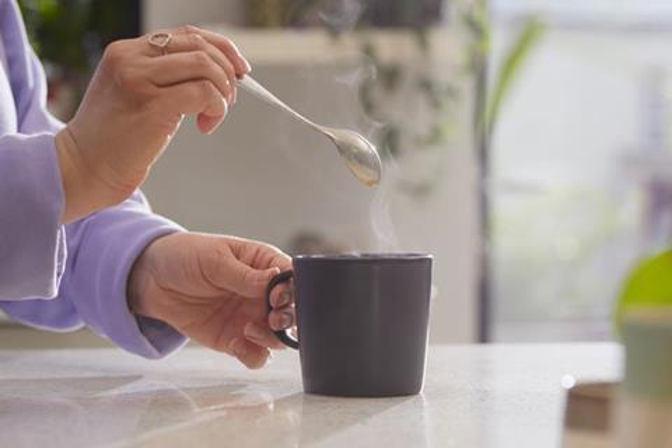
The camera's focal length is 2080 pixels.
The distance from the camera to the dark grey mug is 1.22 meters.
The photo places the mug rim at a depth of 1.23 meters.
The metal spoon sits 1.35 meters from the camera.
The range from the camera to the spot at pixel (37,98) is 1.61 meters.
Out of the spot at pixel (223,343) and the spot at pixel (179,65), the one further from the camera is the spot at pixel (223,343).
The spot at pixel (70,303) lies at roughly 1.55 meters from the camera.
